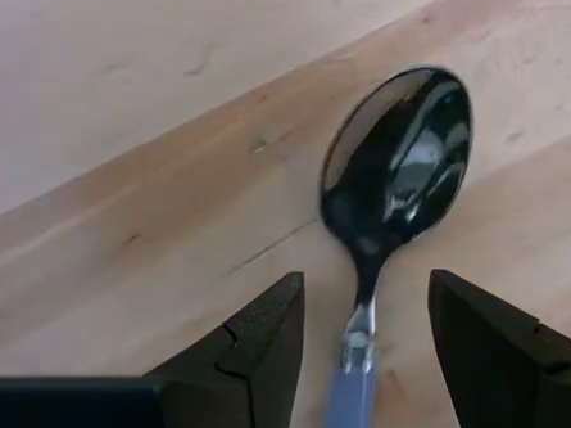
Query: How should the TCP move, along its own three axes, to reach the light-blue stick-like handle? Answer in a sentence.
Result: It's 5 mm to the left, 43 mm down and 1 mm back.
